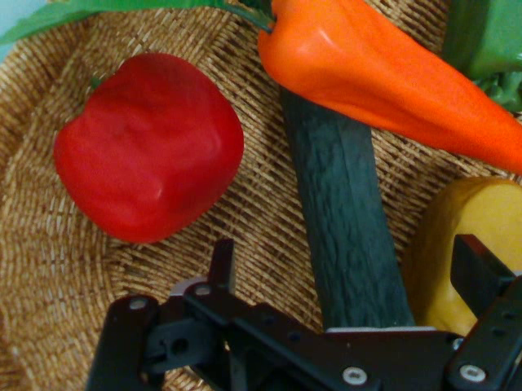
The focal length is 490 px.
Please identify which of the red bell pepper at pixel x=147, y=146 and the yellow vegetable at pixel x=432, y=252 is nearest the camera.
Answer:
the red bell pepper
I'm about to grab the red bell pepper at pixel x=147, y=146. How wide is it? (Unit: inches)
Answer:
3.0 in
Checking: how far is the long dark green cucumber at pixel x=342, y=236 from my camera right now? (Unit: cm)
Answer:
20.3 cm
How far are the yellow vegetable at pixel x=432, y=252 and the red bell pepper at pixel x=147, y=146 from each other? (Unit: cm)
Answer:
13.2 cm
